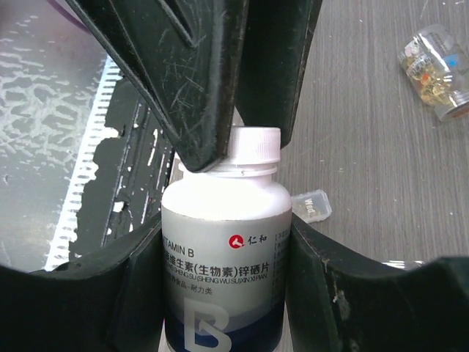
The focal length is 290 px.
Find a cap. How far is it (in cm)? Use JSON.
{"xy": [253, 146], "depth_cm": 9.4}
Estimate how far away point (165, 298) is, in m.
0.11
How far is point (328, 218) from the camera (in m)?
0.30
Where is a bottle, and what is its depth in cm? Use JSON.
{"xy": [227, 214], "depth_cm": 9.0}
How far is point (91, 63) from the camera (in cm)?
41.4
